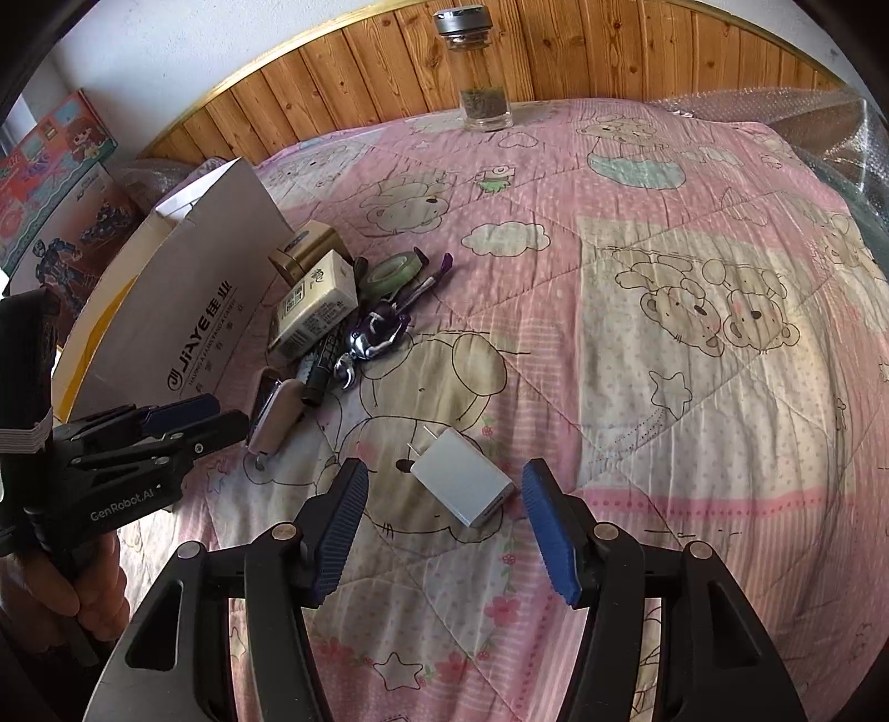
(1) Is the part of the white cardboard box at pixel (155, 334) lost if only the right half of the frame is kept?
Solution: Yes.
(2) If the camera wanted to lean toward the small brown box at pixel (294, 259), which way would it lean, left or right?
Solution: Left.
